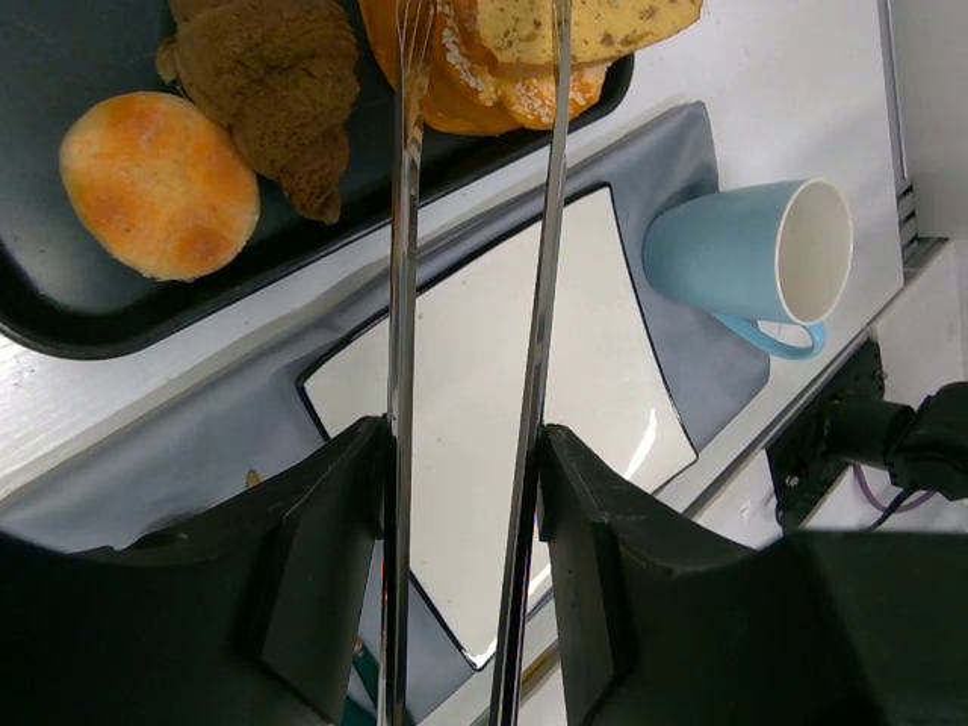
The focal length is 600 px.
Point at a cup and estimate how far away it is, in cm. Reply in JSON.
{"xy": [747, 256], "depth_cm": 32.7}
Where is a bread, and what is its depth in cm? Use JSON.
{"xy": [159, 185], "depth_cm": 21.2}
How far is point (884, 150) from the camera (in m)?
0.56
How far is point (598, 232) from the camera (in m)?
0.35
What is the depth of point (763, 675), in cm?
3.9
